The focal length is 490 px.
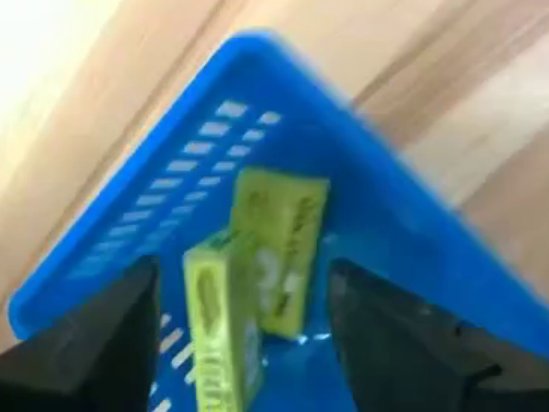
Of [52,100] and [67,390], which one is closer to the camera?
[67,390]

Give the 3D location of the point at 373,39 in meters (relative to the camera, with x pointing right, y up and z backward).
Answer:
(0.038, 0.065, -0.197)

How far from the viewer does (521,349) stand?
73 mm

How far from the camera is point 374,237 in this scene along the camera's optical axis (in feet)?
0.634

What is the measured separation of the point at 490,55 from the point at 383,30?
0.039m

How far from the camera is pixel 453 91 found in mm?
195

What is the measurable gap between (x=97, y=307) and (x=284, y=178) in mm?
107

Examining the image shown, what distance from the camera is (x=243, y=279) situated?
0.166 metres

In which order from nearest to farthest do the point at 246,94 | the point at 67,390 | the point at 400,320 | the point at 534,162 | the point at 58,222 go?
the point at 67,390 → the point at 400,320 → the point at 246,94 → the point at 534,162 → the point at 58,222

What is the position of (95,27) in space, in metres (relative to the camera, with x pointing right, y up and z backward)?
(-0.084, 0.084, -0.218)

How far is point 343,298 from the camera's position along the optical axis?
0.098 m

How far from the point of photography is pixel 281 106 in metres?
0.174

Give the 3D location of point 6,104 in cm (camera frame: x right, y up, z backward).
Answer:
(-14.0, 5.3, -23.6)

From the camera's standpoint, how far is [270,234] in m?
0.178

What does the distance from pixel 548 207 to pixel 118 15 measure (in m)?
0.194

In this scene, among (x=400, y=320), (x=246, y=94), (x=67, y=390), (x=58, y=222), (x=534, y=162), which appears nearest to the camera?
(x=67, y=390)

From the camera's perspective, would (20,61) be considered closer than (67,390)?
No

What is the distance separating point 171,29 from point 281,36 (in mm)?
50

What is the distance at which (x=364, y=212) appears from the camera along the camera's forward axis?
191 mm

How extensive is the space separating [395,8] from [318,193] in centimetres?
8.0

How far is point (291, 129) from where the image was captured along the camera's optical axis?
0.613 ft

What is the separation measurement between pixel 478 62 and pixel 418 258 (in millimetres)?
76

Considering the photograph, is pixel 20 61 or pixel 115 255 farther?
pixel 20 61
